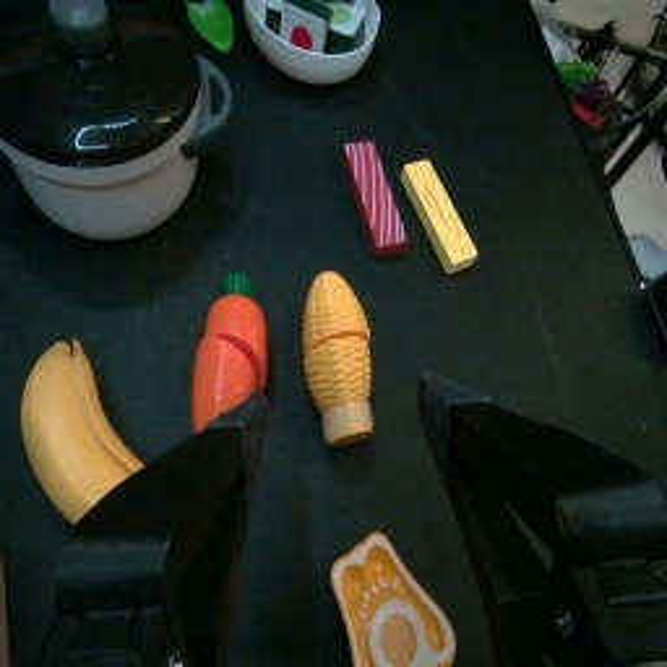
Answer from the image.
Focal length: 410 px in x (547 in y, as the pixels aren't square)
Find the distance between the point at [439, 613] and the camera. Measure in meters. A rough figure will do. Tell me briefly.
Around 0.19 meters.
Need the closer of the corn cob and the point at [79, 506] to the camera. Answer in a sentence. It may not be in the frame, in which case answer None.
The point at [79, 506] is in front.
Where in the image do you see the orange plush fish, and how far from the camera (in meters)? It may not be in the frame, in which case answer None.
None
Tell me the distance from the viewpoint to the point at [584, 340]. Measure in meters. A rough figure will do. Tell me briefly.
Approximately 0.31 meters.
